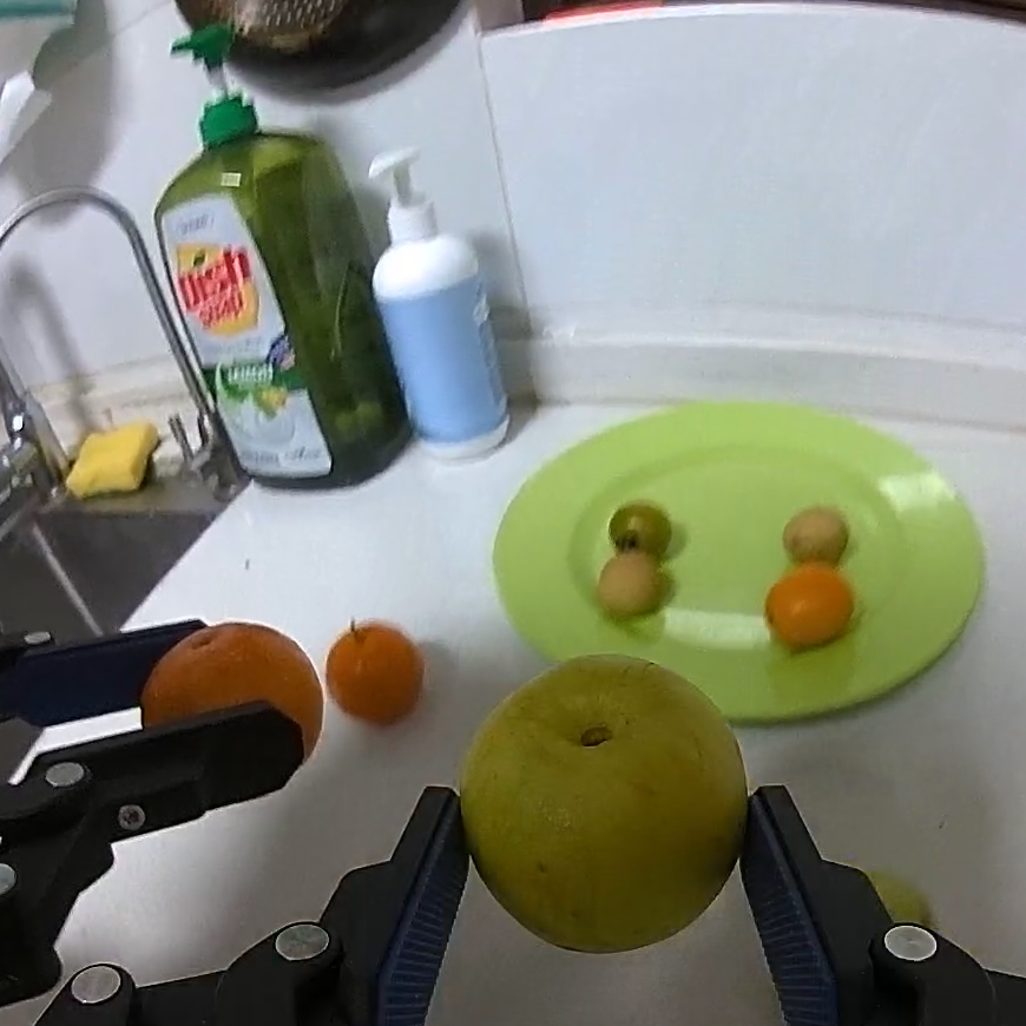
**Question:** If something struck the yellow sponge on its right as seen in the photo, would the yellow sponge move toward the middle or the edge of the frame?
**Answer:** the edge

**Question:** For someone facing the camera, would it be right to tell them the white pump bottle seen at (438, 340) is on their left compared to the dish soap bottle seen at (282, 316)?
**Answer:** yes

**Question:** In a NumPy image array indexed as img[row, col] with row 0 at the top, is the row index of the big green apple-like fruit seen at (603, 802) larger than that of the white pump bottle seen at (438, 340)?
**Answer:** yes

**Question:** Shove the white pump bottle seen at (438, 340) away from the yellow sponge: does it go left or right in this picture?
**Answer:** right

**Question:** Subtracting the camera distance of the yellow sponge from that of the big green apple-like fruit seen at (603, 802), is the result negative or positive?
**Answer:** negative

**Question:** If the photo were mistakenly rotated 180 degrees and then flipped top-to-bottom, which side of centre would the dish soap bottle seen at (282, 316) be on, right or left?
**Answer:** right

